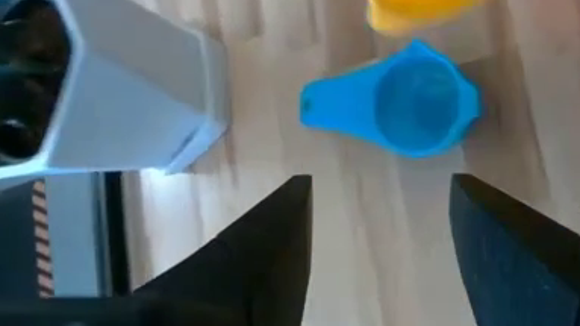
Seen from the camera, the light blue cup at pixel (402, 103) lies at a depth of 30cm.
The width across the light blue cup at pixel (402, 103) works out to 6cm.
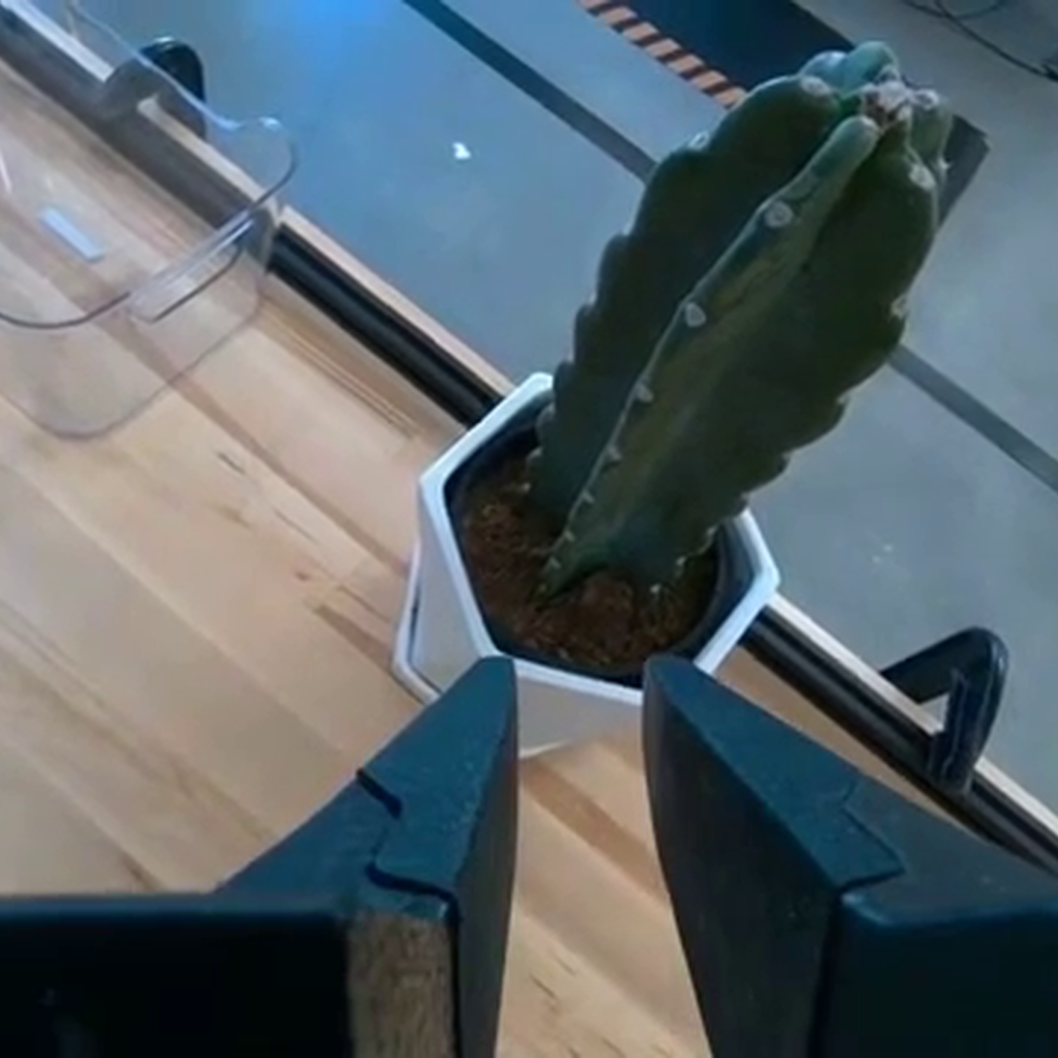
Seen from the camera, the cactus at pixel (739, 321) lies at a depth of 21cm.
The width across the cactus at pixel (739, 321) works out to 7cm.
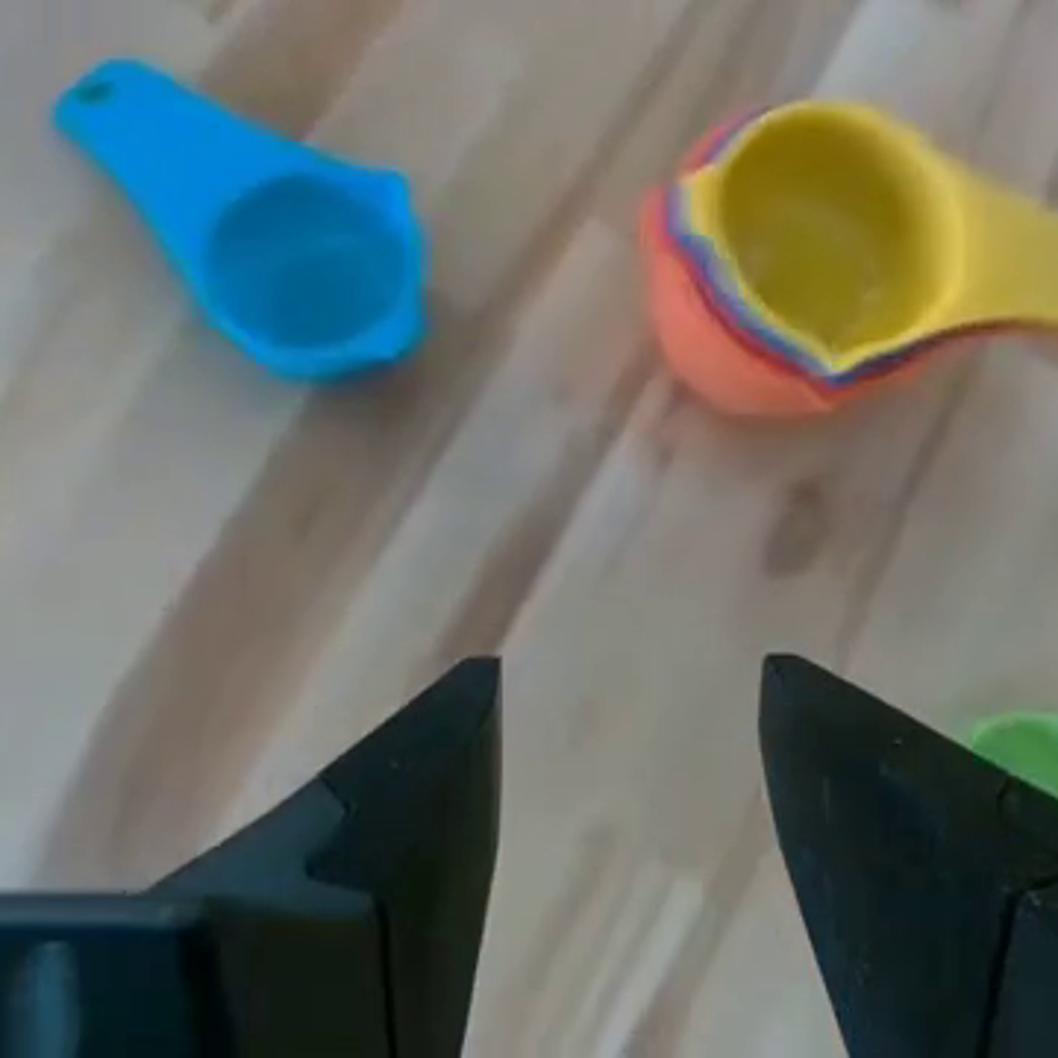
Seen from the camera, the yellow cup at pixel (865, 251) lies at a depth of 29cm.
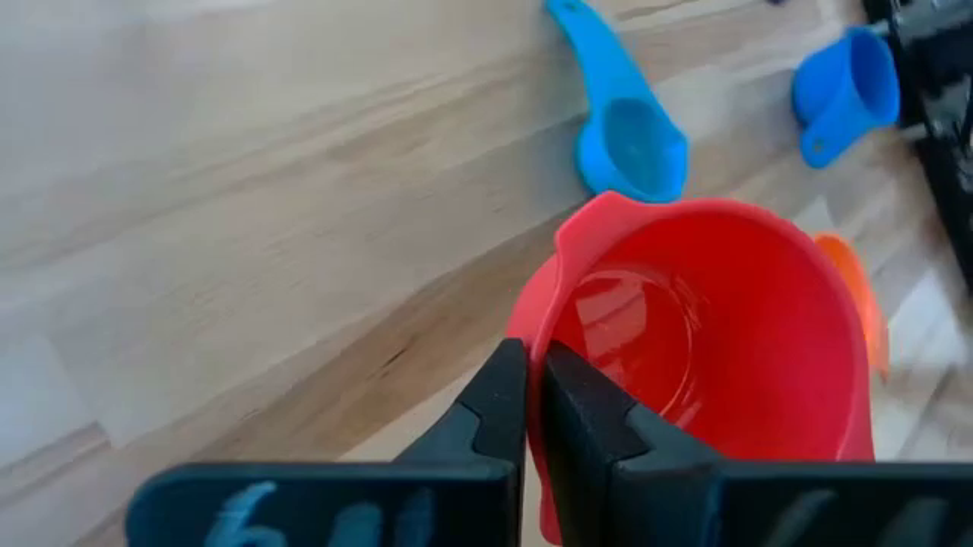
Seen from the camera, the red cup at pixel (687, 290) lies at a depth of 14cm.
